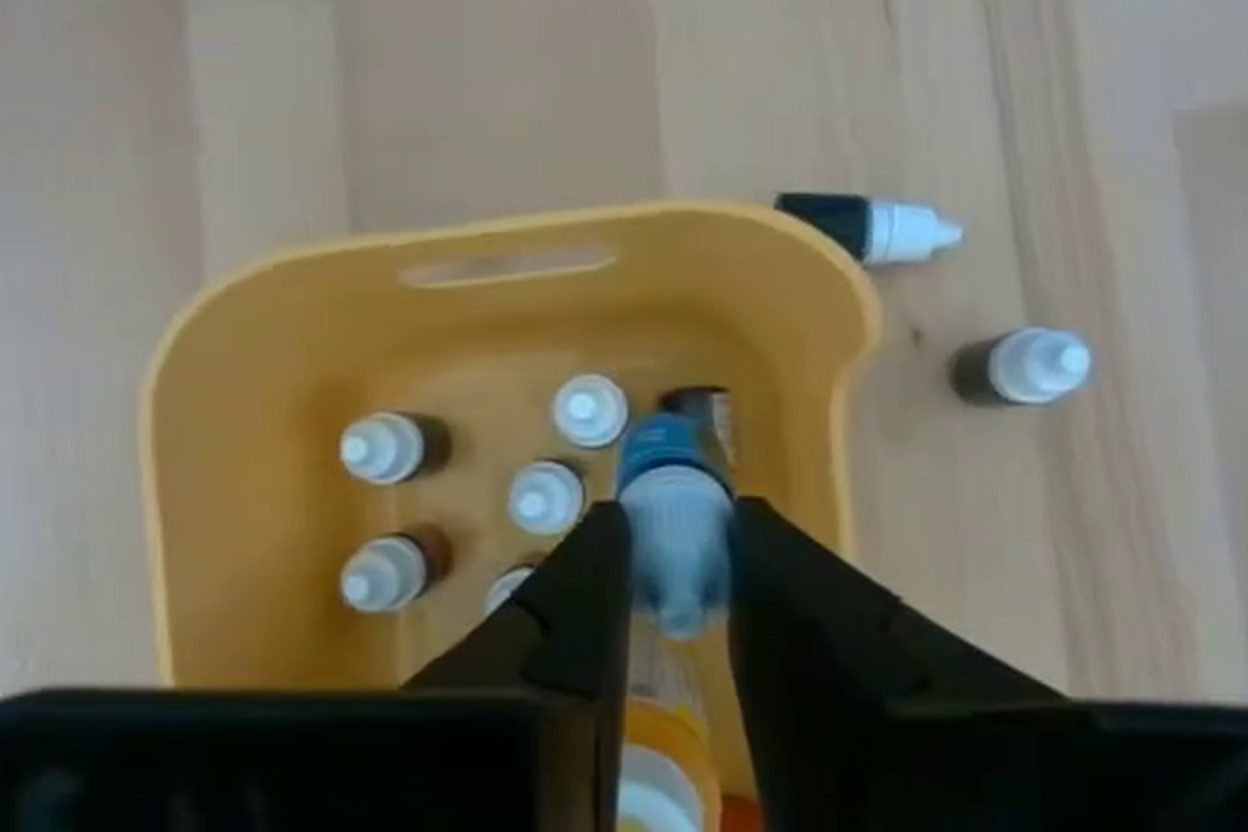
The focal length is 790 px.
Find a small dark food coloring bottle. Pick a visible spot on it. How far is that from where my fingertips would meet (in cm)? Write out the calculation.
Where the fingertips would meet: pixel (662, 541), depth ≈ 11.0 cm
Small dark food coloring bottle: pixel (1026, 368), depth ≈ 18.0 cm
Ahead = object depth - fingertip depth = 18.0 - 11.0 = 7.0 cm
Right of the fingertips ≈ 9.1 cm
Down from the fingertips ≈ -2.7 cm
Distance = sqrt(ahead^2 + right^2 + down^2) = sqrt(7.0^2 + 9.1^2 + (-2.7)^2) = 11.8 cm
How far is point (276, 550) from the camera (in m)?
0.186
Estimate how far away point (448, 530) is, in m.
0.225
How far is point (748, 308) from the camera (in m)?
0.184
